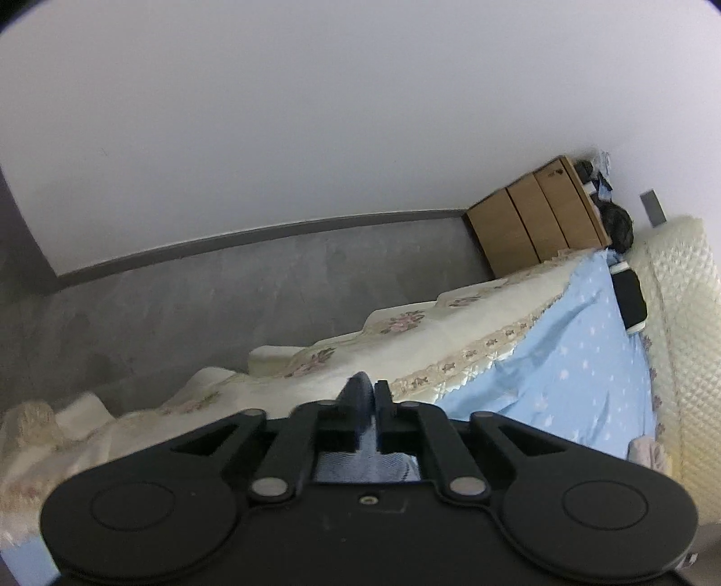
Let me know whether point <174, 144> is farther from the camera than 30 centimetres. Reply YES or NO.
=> YES
